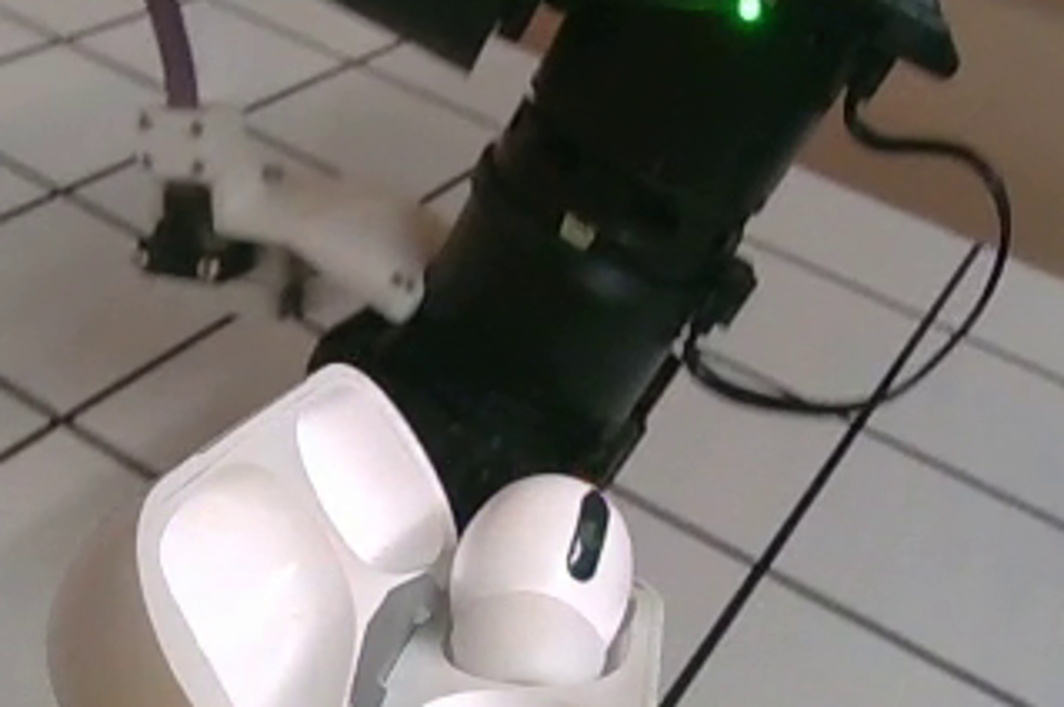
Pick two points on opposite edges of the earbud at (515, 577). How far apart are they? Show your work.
Actual span ≈ 1.4 cm
Endpoints: (451, 572), (627, 586)
Apparent span = √((627 − 451)² + (586 − 572)²) = 177 px
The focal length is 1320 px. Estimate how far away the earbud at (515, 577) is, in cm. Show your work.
Distance = focal length × actual span / apparent span = 1320 × 1.4 / 177 = 10.4 cm
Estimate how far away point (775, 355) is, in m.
0.514
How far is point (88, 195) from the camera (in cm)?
51.7
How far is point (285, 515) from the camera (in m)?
0.095
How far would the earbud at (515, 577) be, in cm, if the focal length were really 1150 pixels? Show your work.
Distance = focal length × actual span / apparent span = 1150 × 1.4 / 177 = 9.1 cm
